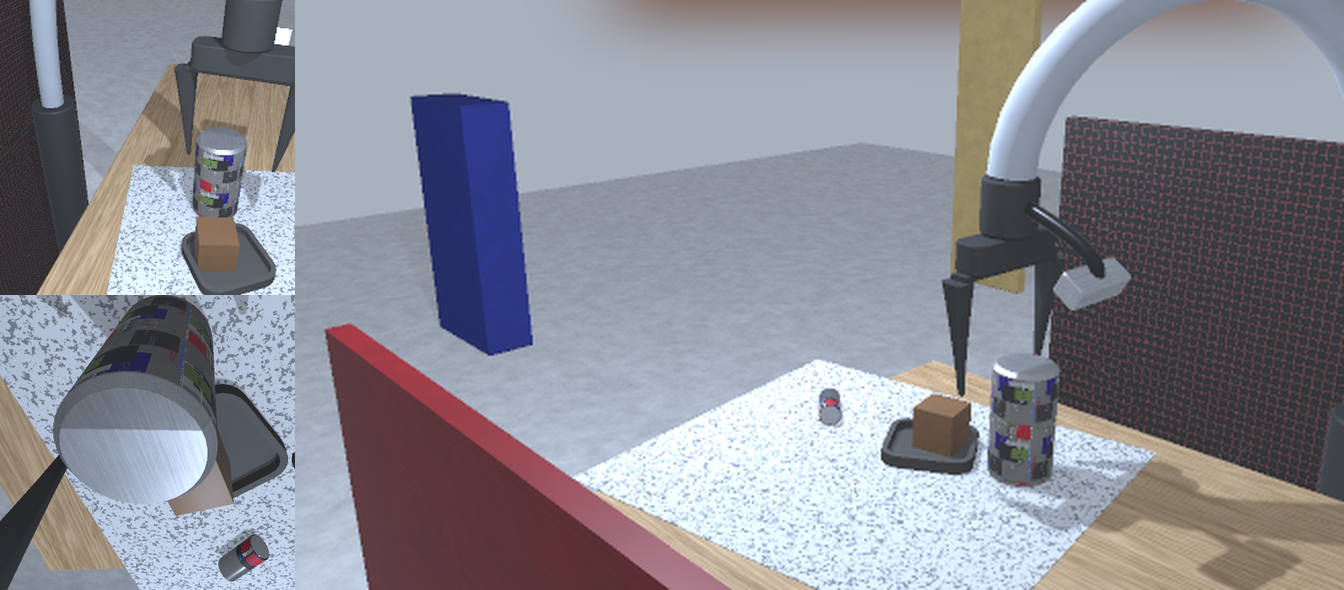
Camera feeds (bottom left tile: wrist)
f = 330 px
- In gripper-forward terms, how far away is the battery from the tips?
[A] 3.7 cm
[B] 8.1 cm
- B
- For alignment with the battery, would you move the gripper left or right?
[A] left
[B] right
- B
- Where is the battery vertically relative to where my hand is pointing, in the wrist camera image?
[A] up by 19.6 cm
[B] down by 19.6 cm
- B
